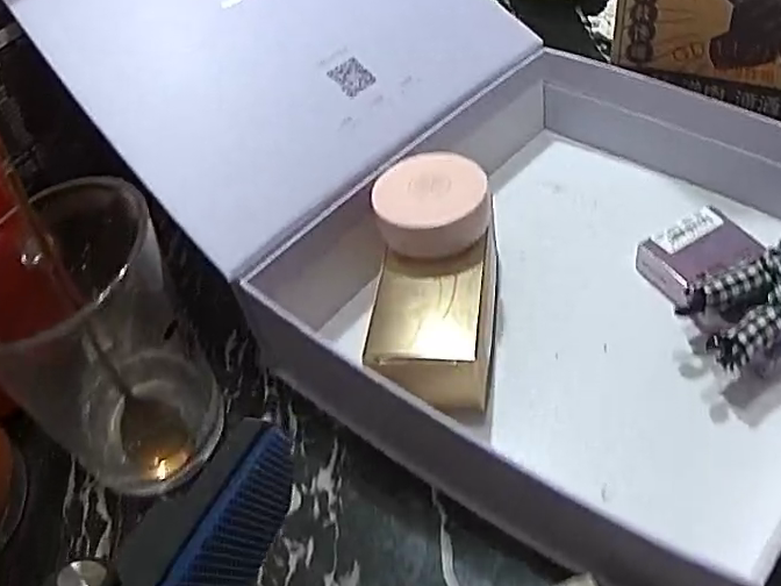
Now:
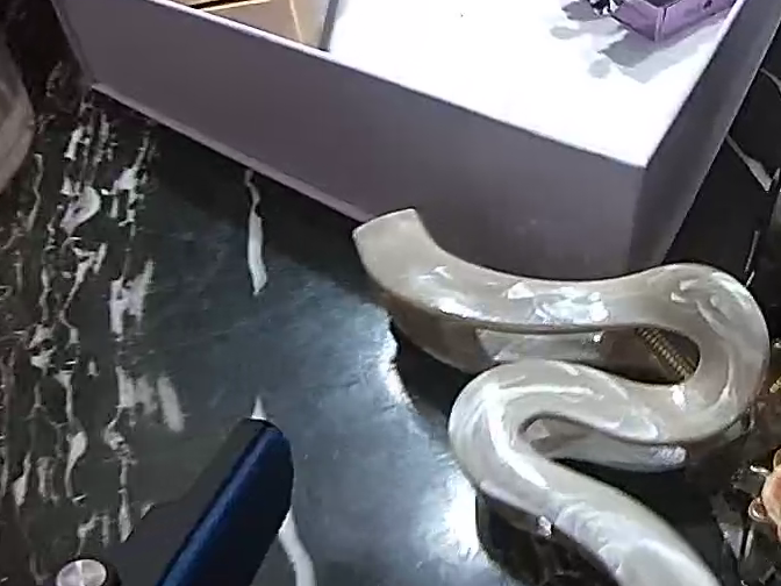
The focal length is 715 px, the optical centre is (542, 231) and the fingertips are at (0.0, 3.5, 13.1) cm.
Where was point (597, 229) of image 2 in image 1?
out of view
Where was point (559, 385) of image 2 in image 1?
out of view
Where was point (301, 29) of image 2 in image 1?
[479, 384]
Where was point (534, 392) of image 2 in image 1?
out of view
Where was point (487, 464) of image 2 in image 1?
out of view
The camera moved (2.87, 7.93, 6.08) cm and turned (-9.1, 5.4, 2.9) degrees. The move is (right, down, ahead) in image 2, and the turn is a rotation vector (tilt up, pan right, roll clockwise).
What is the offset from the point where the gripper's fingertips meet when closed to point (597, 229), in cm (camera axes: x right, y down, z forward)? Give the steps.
Same point in image 1: out of view, so can't triangulate
Estimated depth: about 15.0 cm
Right of the camera = (x - centre x) * depth / focal length = (597 - 542) * 15.0 / 715 = 1.2 cm
Down from the camera = (y - centre y) * depth / focal length = (229 - 231) * 15.0 / 715 = 0.0 cm
From the fingertips = (right, down, depth) - fingertips = (1.2, 0.0, 15.0) - (0.0, 3.5, 13.1) = (1.2, -3.5, 1.9) cm
If I closed now, would that point be between the fingertips? no
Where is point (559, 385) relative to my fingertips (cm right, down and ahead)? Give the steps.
Same point in image 1: out of view, so can't triangulate
Estimated depth: about 12.9 cm
Right of the camera = (x - centre x) * depth / focal length = (559 - 542) * 12.9 / 715 = 0.3 cm
Down from the camera = (y - centre y) * depth / focal length = (385 - 231) * 12.9 / 715 = 2.8 cm
From the fingertips = (right, down, depth) - fingertips = (0.3, 2.8, 12.9) - (0.0, 3.5, 13.1) = (0.3, -0.7, -0.2) cm
If I closed now, would that point be between the fingertips? yes
